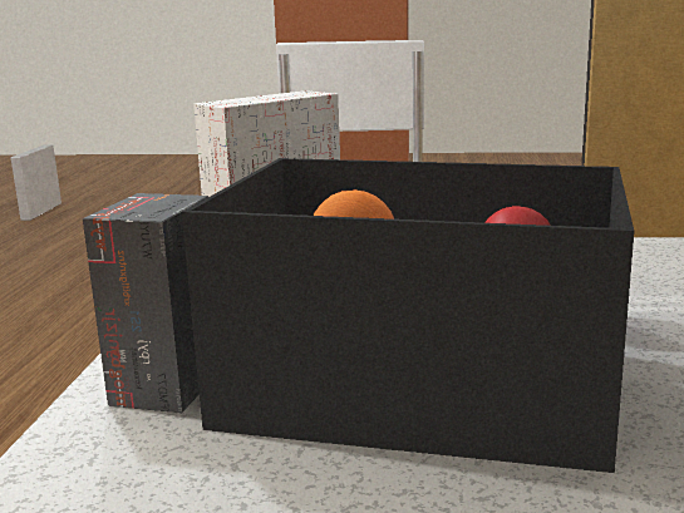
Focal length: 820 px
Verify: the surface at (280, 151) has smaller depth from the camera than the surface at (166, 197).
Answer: No
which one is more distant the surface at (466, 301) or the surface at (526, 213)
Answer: surface at (526, 213)
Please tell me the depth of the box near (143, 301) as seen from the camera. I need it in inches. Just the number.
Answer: 24.7
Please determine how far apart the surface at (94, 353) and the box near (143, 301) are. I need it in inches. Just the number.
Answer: 74.3
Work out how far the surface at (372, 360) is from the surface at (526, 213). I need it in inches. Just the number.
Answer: 6.7
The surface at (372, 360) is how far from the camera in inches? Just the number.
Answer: 22.3
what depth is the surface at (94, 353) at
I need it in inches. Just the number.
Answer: 94.9
